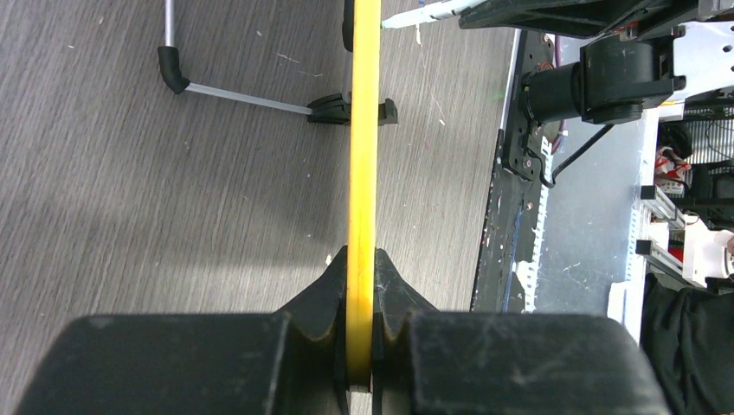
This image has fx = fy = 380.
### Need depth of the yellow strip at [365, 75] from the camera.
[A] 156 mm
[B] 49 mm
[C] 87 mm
C

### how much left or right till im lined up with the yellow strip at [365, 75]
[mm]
Right by 2 mm.

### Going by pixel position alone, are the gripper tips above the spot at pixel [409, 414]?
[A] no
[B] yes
B

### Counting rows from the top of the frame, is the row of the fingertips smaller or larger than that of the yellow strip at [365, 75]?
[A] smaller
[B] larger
B

